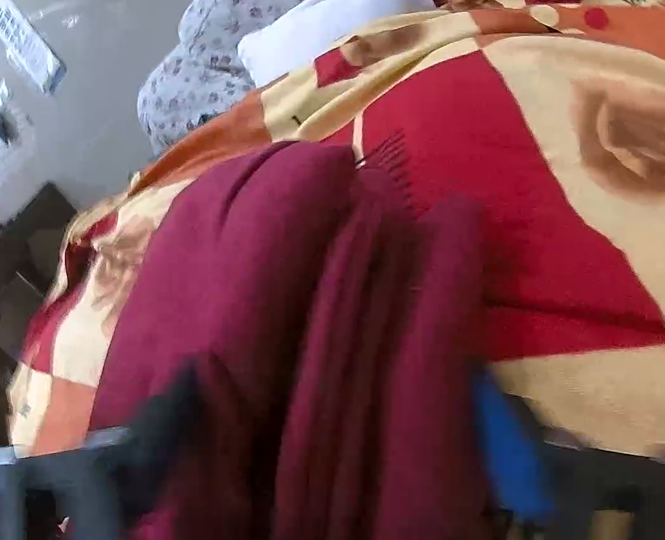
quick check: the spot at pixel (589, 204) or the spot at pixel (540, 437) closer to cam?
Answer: The spot at pixel (540, 437).
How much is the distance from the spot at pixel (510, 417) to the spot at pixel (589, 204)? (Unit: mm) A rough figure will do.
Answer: ~136 mm.
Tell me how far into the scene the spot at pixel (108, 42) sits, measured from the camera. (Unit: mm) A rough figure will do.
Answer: ~1017 mm.
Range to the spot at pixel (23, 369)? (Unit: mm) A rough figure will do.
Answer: ~479 mm.
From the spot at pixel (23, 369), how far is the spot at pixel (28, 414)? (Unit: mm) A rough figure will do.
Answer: ~192 mm.
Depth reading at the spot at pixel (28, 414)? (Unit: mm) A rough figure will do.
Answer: ~347 mm.
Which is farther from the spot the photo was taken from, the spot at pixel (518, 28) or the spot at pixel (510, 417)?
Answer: The spot at pixel (518, 28).
